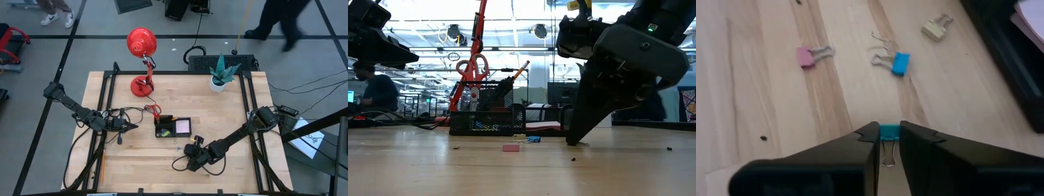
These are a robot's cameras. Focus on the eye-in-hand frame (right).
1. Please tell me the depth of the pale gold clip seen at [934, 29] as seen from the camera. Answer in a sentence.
Relative to the camera, the pale gold clip seen at [934, 29] sits at a depth of 11.5cm.
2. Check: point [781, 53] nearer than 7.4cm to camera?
no
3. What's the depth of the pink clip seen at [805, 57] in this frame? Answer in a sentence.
The pink clip seen at [805, 57] is at a depth of 11.1cm.
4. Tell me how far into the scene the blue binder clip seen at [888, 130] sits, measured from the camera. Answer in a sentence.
From the viewpoint of this photo, the blue binder clip seen at [888, 130] is 9.9cm away.
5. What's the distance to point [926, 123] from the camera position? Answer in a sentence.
In camera coordinates, point [926, 123] has a depth of 10.3cm.
